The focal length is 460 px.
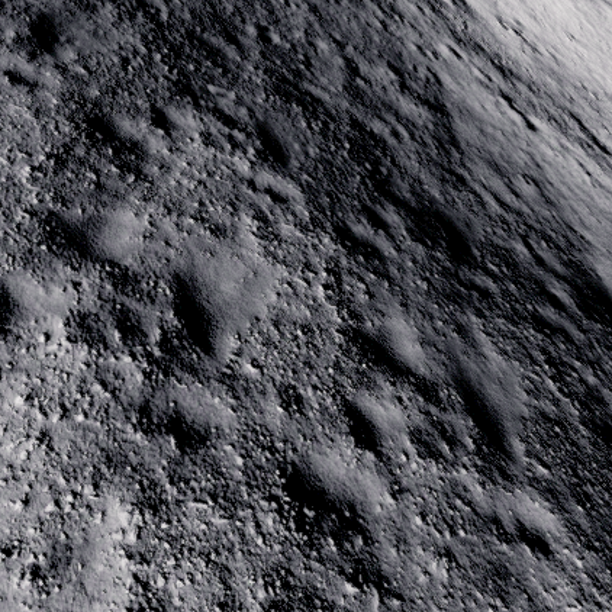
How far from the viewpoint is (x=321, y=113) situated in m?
10.1

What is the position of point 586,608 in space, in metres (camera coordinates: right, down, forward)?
(3.07, 3.23, 5.29)

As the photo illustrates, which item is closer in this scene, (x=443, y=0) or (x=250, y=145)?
(x=250, y=145)

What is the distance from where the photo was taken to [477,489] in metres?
5.77

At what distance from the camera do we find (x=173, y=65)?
8717 millimetres

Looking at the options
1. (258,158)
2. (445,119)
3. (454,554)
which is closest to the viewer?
(454,554)

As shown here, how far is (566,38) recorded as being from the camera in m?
24.9

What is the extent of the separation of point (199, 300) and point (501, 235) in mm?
7345

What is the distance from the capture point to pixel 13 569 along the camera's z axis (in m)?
3.97

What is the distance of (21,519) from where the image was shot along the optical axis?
4.15 meters

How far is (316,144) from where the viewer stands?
9.24m

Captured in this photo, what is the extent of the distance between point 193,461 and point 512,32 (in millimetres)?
27014

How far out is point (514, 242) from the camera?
10207mm

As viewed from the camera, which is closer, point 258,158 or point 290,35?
point 258,158

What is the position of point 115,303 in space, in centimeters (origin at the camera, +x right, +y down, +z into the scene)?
(-214, -7, 552)

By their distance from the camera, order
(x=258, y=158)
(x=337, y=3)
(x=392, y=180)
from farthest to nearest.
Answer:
(x=337, y=3), (x=392, y=180), (x=258, y=158)

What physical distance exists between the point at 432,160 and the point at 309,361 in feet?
24.5

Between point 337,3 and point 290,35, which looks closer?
point 290,35

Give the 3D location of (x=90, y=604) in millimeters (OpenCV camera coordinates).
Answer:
(-1591, 2193, 3989)

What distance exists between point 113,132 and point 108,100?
79 centimetres

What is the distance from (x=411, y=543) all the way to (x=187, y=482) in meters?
2.36

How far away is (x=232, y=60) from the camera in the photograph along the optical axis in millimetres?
9794

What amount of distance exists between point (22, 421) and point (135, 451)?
3.31ft
